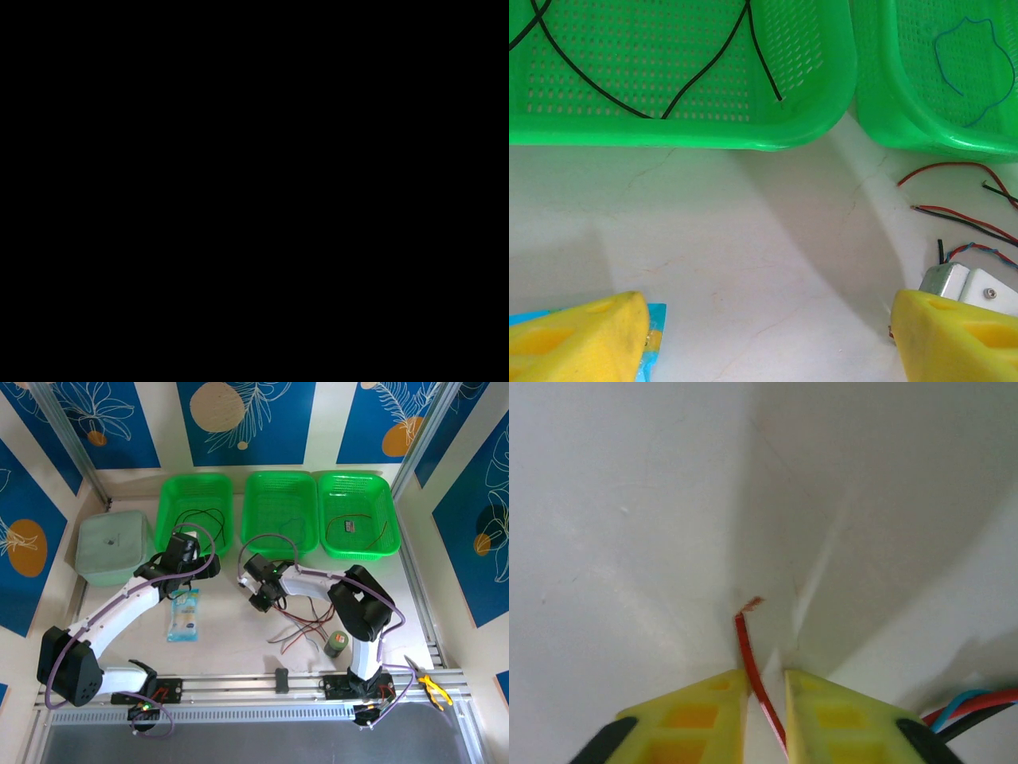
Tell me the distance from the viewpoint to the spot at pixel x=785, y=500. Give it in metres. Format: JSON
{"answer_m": 0.084}
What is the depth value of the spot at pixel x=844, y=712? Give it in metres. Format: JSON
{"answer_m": 0.072}
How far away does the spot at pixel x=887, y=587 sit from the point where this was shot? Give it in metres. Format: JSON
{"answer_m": 0.087}
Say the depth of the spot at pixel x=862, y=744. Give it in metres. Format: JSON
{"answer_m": 0.059}
